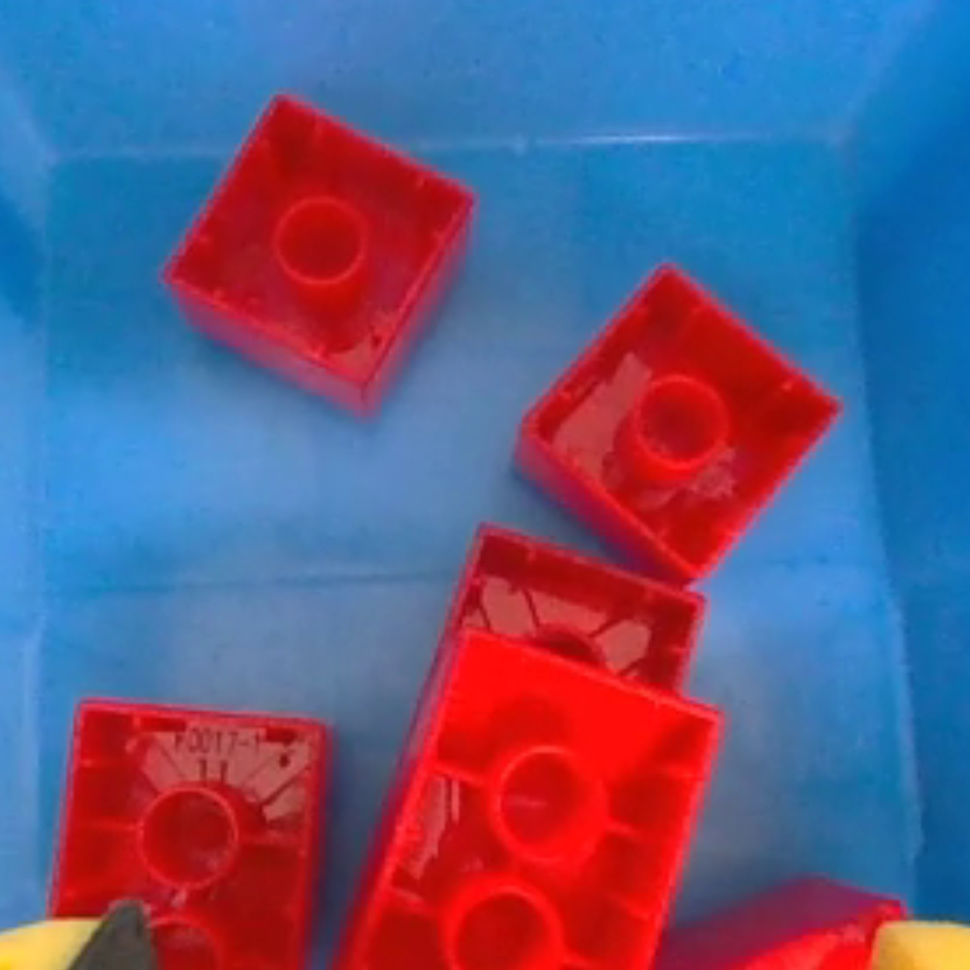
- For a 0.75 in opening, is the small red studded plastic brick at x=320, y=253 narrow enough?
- Nope.
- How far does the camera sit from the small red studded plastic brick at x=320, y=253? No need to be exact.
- 7 in.
